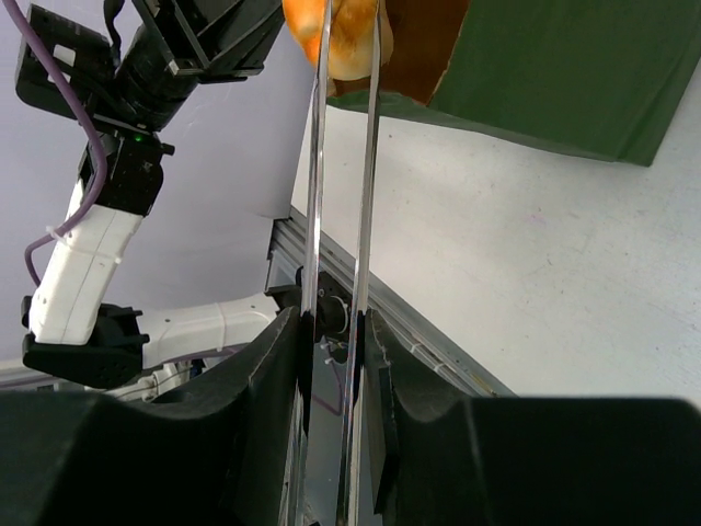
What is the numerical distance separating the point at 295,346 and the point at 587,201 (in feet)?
1.280

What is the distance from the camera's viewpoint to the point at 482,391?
52.8 cm

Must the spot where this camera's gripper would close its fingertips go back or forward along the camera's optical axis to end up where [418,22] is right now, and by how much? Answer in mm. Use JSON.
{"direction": "forward", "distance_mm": 57}

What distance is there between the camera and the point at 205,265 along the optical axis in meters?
0.907

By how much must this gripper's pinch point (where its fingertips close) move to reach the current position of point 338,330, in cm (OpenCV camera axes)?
(-1.4, 8.7, 58.4)

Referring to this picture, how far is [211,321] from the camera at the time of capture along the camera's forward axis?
1.936 feet

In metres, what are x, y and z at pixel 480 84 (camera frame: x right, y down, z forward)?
(0.063, -0.089, 0.206)

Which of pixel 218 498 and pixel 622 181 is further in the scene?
pixel 622 181

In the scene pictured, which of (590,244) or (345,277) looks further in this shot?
(345,277)

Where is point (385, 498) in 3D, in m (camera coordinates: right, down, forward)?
(0.006, 0.038, 0.072)

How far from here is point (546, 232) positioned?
453 millimetres

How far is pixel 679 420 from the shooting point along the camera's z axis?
0.110 feet

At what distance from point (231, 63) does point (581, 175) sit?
33.7cm

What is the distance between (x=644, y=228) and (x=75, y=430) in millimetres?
448

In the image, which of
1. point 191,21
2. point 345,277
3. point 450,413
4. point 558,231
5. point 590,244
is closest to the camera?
point 450,413

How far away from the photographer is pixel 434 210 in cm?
58.0

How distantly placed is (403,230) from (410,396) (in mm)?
565

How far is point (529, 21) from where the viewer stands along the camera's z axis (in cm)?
20.1

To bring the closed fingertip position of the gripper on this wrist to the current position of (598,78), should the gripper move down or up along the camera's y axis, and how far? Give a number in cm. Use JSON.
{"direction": "up", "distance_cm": 13.2}

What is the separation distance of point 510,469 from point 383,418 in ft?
0.124

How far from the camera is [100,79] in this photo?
34.6 centimetres

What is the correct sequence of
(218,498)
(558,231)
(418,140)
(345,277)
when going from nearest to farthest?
(218,498)
(558,231)
(418,140)
(345,277)

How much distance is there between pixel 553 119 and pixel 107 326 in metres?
0.517

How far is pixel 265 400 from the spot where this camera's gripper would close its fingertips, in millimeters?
66

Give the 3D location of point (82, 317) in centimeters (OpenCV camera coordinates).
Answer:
(-29.2, 5.2, 46.3)

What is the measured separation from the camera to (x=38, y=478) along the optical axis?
1.19 inches

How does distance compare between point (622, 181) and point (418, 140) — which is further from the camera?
point (418, 140)
